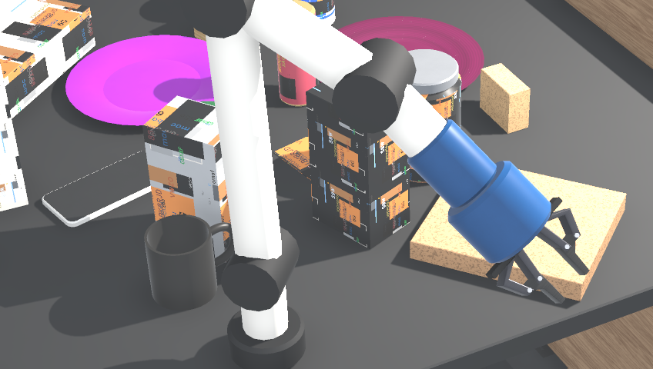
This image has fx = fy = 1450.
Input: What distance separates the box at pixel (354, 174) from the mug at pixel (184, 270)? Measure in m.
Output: 0.22 metres
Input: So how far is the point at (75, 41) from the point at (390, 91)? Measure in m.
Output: 0.84 metres
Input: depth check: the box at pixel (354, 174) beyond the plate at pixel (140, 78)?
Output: no
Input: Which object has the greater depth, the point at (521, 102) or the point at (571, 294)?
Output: the point at (521, 102)
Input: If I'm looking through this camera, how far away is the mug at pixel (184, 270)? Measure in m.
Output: 1.56 metres
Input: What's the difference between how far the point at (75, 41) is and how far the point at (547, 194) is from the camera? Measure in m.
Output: 0.32 metres
